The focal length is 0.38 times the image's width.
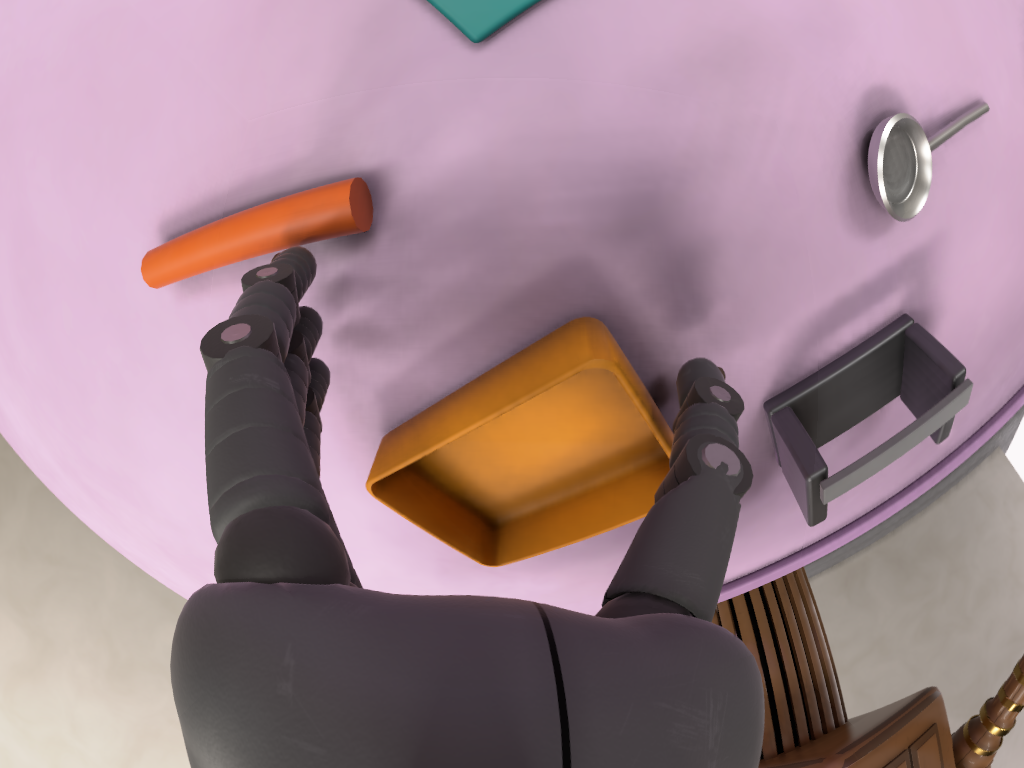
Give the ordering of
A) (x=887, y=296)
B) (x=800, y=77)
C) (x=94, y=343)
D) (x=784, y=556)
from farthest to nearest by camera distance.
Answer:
1. (x=784, y=556)
2. (x=94, y=343)
3. (x=887, y=296)
4. (x=800, y=77)

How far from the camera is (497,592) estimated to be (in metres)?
0.32

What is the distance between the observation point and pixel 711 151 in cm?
10.9

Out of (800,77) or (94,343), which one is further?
(94,343)

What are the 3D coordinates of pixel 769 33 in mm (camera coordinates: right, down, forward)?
(91, -124, 76)

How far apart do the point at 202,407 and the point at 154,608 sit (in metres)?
2.18

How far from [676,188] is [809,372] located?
12.6 cm

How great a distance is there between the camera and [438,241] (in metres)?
0.14

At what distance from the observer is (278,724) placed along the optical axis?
19mm

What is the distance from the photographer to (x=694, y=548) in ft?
0.22

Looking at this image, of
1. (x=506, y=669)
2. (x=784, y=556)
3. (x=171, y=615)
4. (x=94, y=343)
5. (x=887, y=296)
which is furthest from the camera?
(x=171, y=615)

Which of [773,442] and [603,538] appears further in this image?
[603,538]

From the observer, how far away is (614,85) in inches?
3.87

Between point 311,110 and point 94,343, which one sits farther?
point 94,343

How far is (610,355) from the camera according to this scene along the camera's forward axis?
128 mm

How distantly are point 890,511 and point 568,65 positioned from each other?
0.46 metres

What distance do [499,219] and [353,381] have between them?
0.10 metres

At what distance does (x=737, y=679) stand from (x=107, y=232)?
29.1 cm

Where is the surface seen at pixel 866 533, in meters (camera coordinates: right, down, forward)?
(2.825, 1.191, 2.027)

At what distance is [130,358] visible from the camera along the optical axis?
171 mm

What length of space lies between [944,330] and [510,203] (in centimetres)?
28.3

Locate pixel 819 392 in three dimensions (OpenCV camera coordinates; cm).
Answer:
(16.1, 0.4, 16.0)

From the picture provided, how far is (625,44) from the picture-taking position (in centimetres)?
8.9
